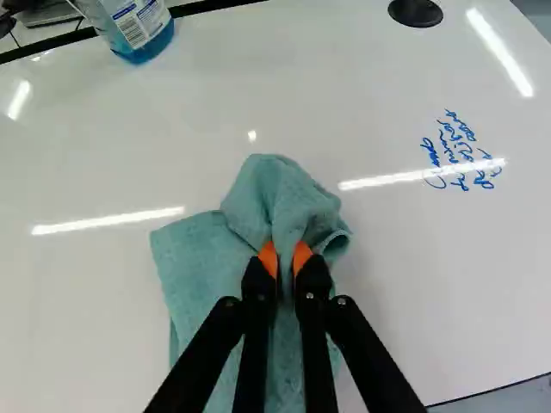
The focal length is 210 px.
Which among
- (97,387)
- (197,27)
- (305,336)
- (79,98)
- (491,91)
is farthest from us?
(197,27)

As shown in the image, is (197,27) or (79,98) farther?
(197,27)

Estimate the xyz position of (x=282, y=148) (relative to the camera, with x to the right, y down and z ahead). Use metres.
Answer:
(-0.001, -0.082, 0.257)

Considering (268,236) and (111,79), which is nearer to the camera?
(268,236)

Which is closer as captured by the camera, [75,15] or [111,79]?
[111,79]

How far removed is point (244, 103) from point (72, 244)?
0.272m

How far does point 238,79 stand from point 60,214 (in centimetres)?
29.2

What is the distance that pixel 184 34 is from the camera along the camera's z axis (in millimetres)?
342

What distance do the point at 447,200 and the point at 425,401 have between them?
190mm

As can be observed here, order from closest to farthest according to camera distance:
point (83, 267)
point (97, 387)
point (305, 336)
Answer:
point (305, 336) → point (97, 387) → point (83, 267)

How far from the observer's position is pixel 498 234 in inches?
8.16

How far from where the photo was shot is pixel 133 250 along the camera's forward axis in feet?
0.734

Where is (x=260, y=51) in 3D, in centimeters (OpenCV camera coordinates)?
(-3.6, -25.4, 31.8)

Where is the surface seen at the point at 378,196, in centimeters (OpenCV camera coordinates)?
(10.6, -1.9, 22.9)

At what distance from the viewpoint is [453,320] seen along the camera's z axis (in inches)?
7.18

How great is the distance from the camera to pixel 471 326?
0.591 ft

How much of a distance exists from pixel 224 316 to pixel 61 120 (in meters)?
0.401

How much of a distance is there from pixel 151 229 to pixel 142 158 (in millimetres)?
101

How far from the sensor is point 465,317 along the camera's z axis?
18.3 centimetres

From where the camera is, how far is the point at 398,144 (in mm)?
250

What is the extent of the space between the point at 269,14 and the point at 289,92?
187 millimetres

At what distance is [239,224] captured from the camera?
172mm

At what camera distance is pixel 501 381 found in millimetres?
166
